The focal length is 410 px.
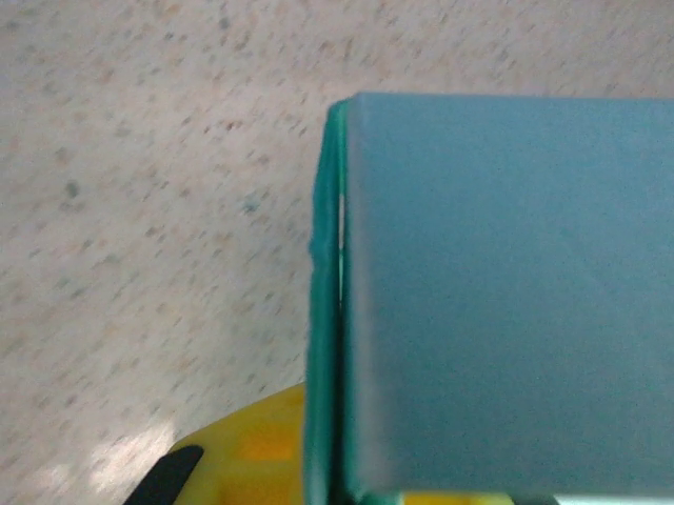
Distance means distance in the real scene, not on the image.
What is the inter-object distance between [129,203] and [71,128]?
0.03 meters

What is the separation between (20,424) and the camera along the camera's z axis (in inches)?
5.68

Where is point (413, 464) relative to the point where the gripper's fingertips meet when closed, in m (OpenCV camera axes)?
(0.005, -0.016, -0.058)

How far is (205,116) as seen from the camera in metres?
0.16

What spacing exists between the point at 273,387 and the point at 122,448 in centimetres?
6.4

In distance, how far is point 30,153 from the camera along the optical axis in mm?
137

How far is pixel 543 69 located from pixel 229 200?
203 millimetres

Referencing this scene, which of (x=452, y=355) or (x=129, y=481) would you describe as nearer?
(x=452, y=355)

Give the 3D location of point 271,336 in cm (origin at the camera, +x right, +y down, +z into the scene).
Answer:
(-2.9, 3.8, 18.3)

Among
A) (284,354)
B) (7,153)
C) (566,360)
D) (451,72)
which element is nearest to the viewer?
(566,360)

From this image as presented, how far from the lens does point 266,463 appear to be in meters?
0.06

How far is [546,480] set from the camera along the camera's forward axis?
0.03m

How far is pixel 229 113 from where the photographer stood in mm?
165

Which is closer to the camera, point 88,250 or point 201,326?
point 88,250

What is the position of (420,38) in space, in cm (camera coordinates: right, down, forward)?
(4.1, -10.6, 20.2)

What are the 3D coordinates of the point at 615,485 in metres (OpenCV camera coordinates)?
(0.023, 0.019, 0.033)

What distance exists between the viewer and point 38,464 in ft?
0.49

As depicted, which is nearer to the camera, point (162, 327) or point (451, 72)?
point (162, 327)

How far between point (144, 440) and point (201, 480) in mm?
132

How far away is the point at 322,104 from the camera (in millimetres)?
182

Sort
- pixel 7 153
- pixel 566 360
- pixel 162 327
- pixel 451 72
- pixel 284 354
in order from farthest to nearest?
1. pixel 451 72
2. pixel 284 354
3. pixel 162 327
4. pixel 7 153
5. pixel 566 360

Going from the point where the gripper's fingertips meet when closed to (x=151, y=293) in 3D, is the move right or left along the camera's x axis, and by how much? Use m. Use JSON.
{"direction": "left", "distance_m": 0.074}

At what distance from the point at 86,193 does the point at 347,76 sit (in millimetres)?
118

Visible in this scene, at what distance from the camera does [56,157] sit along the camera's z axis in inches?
5.53

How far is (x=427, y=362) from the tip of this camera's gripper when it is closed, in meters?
0.06

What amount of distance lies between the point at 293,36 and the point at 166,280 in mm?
114

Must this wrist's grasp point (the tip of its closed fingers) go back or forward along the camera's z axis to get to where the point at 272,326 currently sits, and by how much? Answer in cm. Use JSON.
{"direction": "forward", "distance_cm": 9.0}
